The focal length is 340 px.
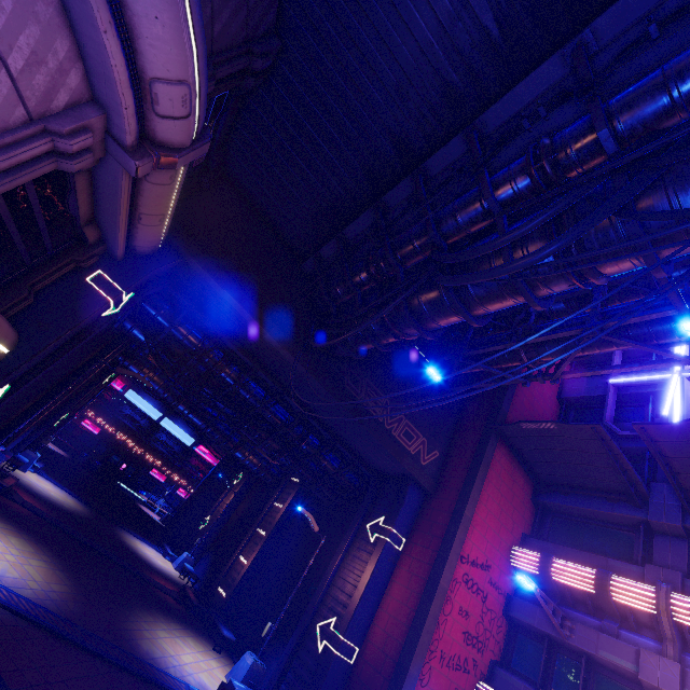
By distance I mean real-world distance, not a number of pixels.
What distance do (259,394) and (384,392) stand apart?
5.56 m

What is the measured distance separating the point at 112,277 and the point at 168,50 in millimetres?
6814

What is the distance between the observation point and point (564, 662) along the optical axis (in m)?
11.6

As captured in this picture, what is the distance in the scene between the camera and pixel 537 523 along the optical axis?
14.9 meters

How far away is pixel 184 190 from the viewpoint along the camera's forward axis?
1124 cm

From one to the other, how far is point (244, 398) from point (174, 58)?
1236 cm

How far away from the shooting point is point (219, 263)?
11.5 meters

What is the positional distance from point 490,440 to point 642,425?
5176mm

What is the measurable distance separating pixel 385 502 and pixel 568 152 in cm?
1407

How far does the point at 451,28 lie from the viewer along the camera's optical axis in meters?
6.51

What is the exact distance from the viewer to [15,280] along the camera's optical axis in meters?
8.34

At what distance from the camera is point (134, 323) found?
46.7 ft

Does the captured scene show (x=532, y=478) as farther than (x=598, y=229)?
Yes

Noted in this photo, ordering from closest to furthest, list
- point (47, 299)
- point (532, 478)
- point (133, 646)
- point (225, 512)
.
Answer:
1. point (47, 299)
2. point (133, 646)
3. point (532, 478)
4. point (225, 512)

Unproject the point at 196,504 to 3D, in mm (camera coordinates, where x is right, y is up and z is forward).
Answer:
(-14744, -15816, 34312)

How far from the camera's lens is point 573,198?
557 cm

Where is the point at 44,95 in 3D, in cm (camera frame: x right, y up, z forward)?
(-429, 356, 493)

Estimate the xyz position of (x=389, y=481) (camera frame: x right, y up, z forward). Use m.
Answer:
(2.06, -6.27, 15.87)

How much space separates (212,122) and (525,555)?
18.6m

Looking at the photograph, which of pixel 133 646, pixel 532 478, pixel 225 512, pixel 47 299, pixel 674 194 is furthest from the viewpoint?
pixel 225 512

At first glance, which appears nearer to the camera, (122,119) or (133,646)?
(122,119)

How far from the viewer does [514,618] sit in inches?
509

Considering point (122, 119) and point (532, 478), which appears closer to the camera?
point (122, 119)
